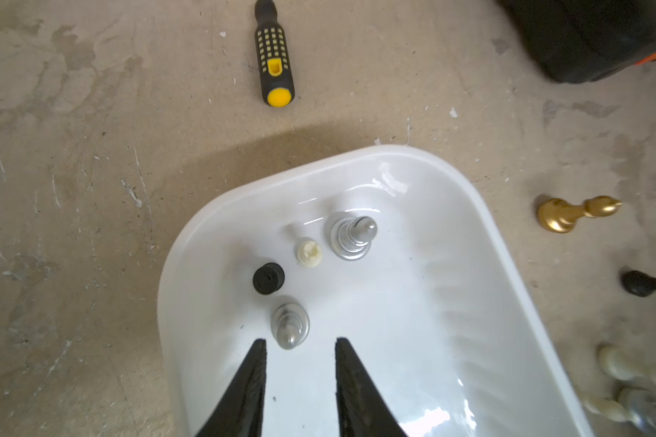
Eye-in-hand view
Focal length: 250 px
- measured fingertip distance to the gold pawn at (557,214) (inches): 8.3
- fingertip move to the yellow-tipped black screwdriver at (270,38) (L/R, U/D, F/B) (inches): 1.0 left, 4.6 up, 6.4 forward
